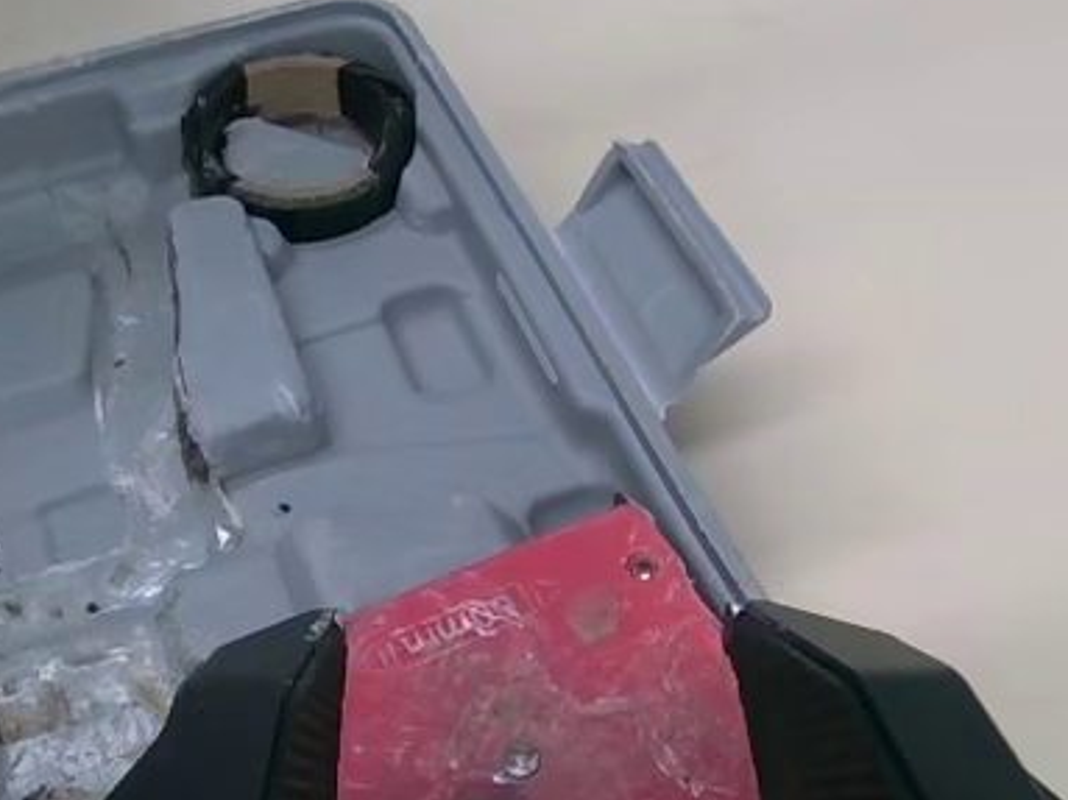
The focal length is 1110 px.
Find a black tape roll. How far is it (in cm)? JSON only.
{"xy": [310, 87], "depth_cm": 21.4}
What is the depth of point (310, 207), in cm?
19.4
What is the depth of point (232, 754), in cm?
7.5
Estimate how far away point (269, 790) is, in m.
0.071
